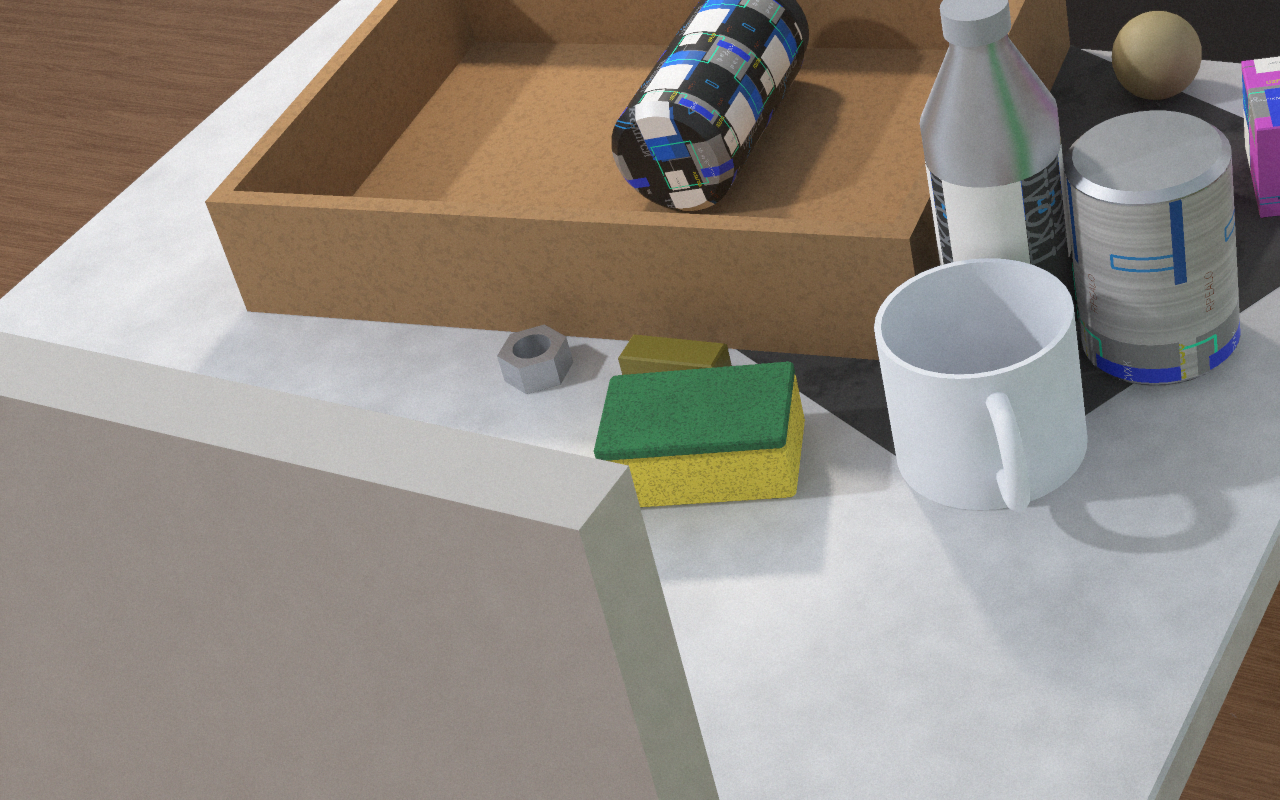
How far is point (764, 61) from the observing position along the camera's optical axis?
1.241m

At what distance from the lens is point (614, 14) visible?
1.388 meters

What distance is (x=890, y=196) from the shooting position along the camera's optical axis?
3.954ft

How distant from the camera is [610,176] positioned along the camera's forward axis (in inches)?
50.40

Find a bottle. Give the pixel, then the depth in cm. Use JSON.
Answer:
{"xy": [995, 150], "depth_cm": 98.4}

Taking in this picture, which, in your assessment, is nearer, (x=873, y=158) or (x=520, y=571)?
(x=520, y=571)

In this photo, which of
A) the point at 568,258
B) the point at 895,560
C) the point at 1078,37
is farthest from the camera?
the point at 1078,37

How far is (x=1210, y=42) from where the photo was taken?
1.633 metres

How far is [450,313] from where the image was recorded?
1.192m

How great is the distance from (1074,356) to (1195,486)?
79 mm

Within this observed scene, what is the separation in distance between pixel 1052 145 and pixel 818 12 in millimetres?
361

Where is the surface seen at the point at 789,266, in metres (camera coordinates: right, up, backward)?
(0.073, 0.065, -1.082)

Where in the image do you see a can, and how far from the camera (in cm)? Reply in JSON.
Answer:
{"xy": [1154, 246], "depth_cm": 98.7}

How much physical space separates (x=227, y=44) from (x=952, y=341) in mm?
2030

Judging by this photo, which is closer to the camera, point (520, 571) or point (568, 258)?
point (520, 571)

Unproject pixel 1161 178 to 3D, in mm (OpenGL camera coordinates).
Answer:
(230, 98, -979)

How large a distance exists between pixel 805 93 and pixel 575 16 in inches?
6.98

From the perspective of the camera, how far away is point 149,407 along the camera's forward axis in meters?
0.496

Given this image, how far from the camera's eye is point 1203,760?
1.641 meters
